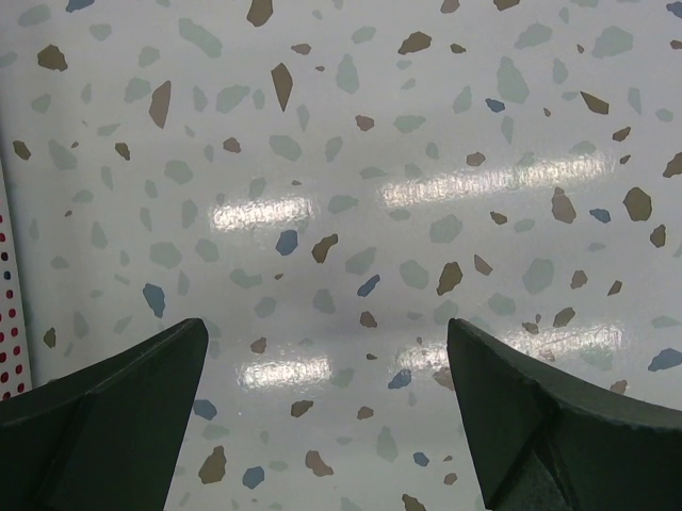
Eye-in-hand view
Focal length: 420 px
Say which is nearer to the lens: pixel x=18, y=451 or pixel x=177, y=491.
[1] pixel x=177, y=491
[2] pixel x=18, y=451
[2]
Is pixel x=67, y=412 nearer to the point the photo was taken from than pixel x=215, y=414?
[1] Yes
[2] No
[1]
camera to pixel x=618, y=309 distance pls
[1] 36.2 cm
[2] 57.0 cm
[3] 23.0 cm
[3]
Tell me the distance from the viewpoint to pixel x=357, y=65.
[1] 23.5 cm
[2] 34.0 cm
[1]
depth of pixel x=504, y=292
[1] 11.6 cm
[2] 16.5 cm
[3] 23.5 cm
[3]
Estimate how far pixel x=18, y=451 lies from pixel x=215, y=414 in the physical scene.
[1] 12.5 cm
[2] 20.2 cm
[2]
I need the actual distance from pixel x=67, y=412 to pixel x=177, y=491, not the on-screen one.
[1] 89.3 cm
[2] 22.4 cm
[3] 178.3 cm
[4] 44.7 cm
[2]
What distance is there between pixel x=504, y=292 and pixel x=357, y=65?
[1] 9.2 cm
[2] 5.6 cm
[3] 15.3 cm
[3]
